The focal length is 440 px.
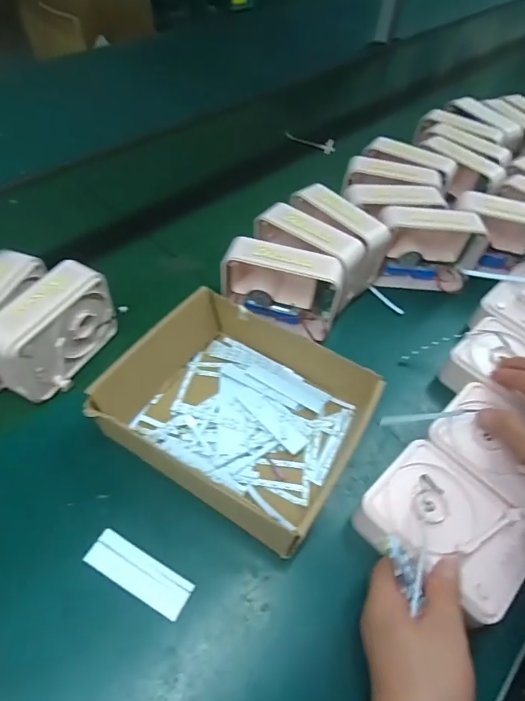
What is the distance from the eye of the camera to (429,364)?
1.645 ft

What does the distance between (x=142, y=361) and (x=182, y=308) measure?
0.216 feet

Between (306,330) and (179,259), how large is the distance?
0.216m

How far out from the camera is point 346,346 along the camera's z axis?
0.534 meters

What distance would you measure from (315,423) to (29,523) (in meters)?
0.272

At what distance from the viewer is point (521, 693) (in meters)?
0.585

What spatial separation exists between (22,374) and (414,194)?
19.40 inches

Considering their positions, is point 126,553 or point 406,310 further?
point 406,310

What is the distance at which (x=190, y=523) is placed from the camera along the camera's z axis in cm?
38.2

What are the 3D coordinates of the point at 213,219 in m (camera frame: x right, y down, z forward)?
(-0.075, -0.197, 0.664)

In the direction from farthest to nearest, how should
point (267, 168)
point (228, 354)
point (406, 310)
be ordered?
point (267, 168)
point (406, 310)
point (228, 354)

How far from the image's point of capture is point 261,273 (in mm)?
496

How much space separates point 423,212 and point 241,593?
449 mm

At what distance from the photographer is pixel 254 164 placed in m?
0.778

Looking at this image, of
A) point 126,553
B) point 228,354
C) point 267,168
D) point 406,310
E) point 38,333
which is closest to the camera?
point 126,553

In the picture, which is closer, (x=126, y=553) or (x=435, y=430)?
(x=126, y=553)

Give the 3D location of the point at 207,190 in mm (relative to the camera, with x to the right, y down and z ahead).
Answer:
(-89, -262, 718)

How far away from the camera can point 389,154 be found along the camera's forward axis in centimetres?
62.0

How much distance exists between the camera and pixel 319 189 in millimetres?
538

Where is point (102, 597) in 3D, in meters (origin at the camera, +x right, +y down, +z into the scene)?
(-0.125, 0.193, 0.343)

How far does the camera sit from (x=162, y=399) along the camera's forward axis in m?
0.453

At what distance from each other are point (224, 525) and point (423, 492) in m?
0.172

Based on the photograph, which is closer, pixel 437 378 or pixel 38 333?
pixel 38 333
